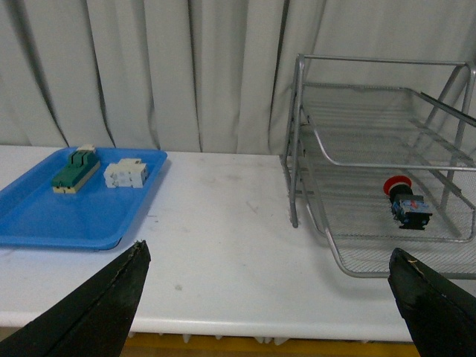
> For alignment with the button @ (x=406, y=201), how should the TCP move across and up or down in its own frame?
8.2 inches to the right / 5.5 inches down.
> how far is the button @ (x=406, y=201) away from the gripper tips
13.6 inches.
